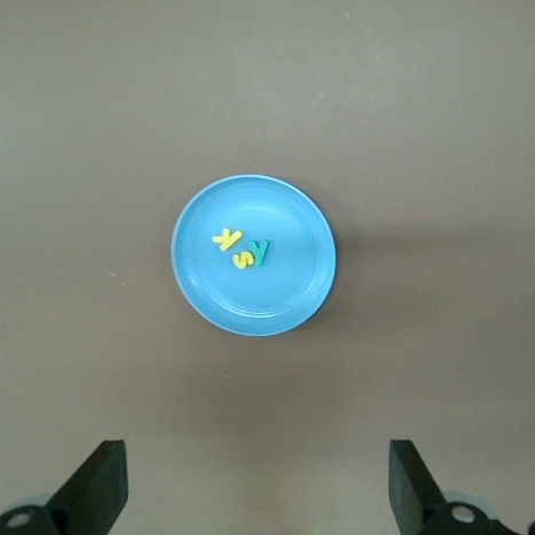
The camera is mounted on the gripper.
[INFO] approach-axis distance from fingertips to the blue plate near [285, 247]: 38.8 cm.
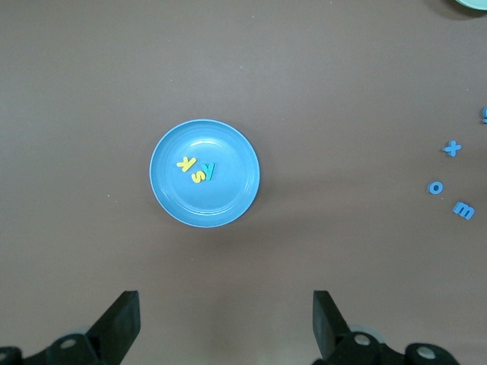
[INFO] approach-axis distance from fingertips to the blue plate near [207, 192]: 39.2 cm.
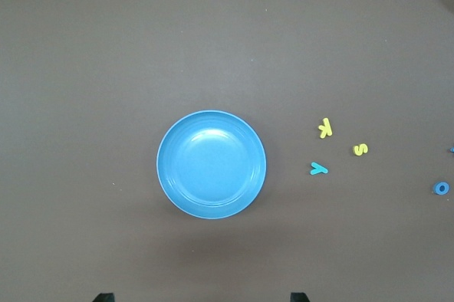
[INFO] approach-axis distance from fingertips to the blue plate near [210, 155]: 39.7 cm.
